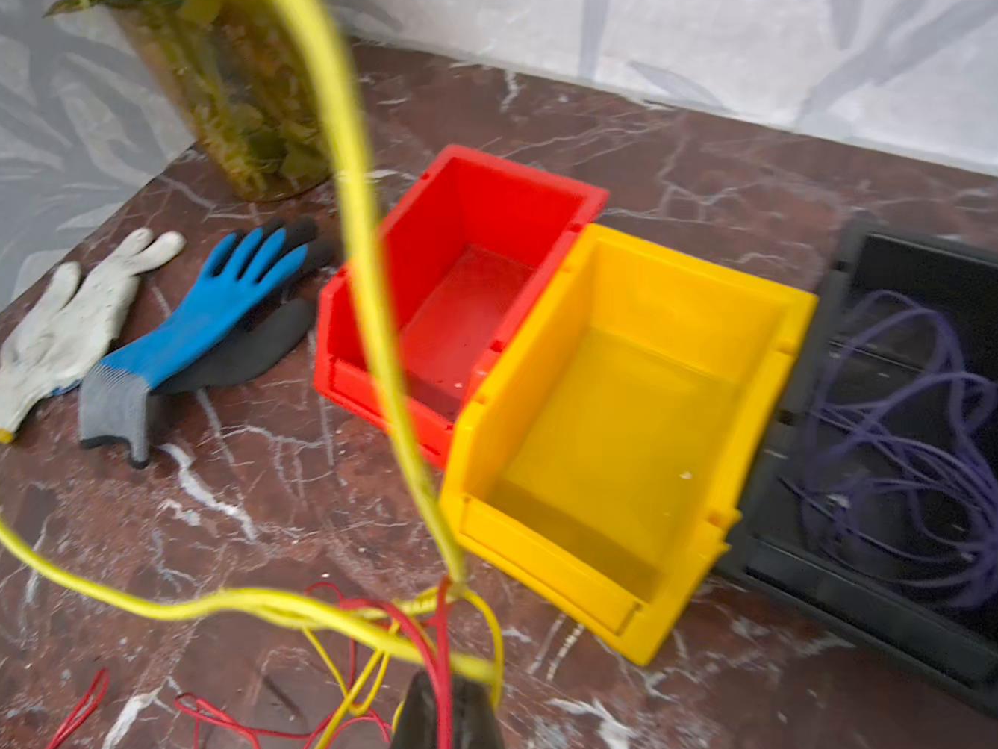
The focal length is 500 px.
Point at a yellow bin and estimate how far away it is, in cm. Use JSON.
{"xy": [610, 425], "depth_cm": 31.6}
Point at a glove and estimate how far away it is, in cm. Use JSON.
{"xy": [68, 331], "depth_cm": 43.2}
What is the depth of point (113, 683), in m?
0.300
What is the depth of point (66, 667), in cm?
31.0
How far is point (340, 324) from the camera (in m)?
0.323
